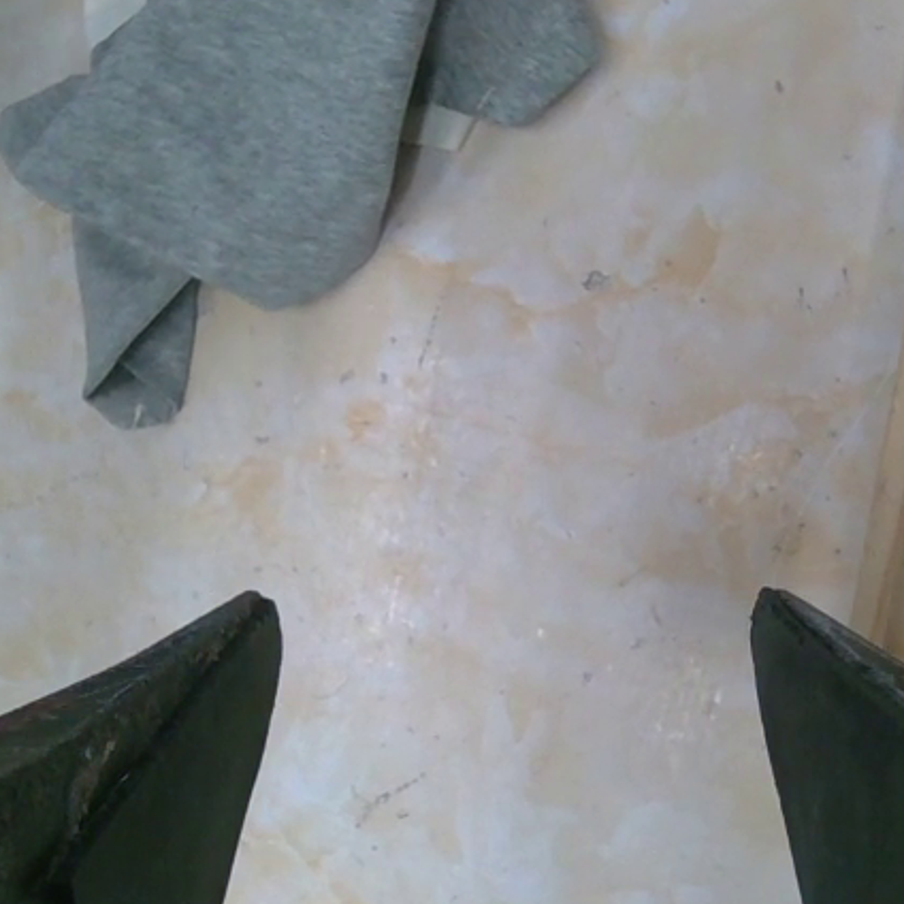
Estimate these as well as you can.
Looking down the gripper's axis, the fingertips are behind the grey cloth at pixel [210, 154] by 6in.
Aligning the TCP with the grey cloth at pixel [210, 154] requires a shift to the left.
